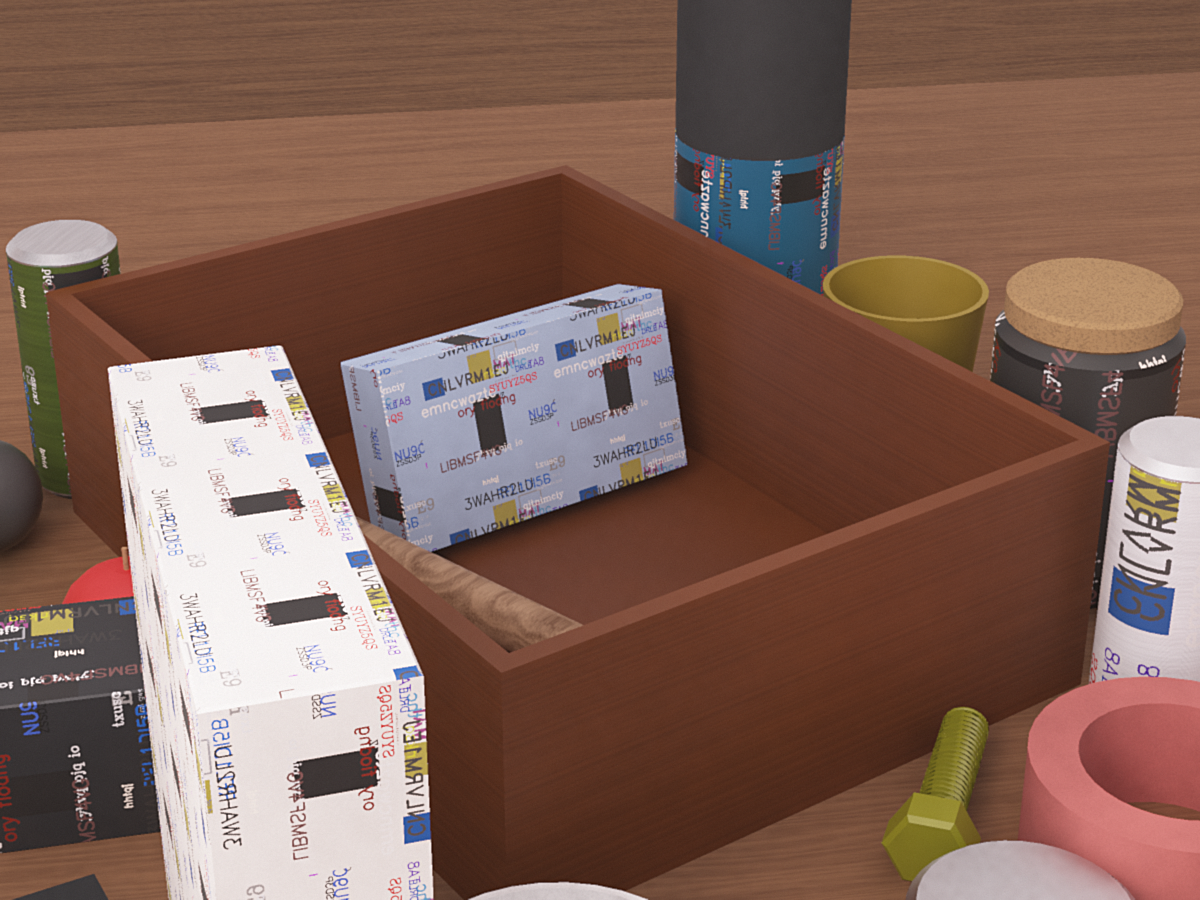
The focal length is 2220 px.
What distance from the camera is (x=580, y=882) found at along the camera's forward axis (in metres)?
0.832

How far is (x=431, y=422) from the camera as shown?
1.042m

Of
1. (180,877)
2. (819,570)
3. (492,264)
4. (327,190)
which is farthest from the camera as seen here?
(327,190)

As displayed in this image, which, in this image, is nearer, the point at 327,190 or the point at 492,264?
the point at 492,264

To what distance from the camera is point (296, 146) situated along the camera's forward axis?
1584 millimetres

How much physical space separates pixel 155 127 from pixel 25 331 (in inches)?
22.35

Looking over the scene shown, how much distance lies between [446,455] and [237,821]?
0.530 metres

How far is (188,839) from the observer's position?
1.999ft

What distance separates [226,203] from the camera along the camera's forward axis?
4.874 feet

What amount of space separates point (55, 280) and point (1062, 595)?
49.4 centimetres

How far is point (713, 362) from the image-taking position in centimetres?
112.7

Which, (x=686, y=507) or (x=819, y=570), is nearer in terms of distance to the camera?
(x=819, y=570)

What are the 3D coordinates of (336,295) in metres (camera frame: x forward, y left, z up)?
(1.143, 0.136, 0.080)

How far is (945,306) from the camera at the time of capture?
3.632 ft

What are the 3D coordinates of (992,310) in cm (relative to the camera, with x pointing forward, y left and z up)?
(133.0, -23.6, 8.4)

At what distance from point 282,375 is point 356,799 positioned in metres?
0.174

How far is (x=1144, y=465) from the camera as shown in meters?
0.877
